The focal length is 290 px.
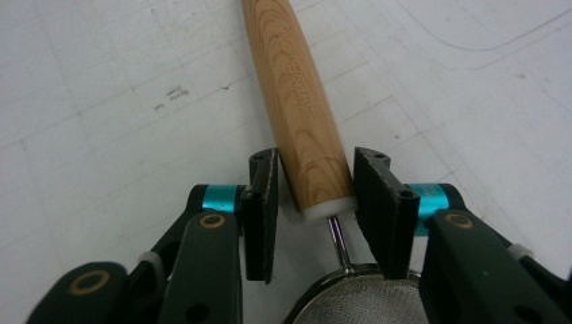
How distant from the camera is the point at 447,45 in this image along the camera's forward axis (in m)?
0.129

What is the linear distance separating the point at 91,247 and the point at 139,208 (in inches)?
0.82

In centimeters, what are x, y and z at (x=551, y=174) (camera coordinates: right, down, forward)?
(10.0, 0.5, 10.9)

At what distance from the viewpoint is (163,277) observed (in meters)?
0.063

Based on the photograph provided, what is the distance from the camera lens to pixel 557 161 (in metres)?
0.111

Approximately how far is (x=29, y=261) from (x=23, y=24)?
0.108m

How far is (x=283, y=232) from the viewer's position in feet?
0.345

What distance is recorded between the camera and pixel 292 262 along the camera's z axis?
102mm

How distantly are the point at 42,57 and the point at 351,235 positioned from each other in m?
0.152

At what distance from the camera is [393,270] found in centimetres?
7.2

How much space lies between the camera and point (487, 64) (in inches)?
4.93

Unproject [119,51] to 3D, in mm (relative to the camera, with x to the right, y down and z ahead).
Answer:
(-74, -49, 130)

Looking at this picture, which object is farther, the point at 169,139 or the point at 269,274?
the point at 169,139

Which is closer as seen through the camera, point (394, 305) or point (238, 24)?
point (394, 305)

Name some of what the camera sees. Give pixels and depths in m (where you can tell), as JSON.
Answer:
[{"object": "handle", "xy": [297, 87], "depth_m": 0.105}, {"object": "steel mesh bowl", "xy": [351, 297]}]

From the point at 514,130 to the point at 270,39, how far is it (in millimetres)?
103

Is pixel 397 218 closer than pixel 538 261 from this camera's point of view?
Yes

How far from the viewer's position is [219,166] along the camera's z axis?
11.2 cm
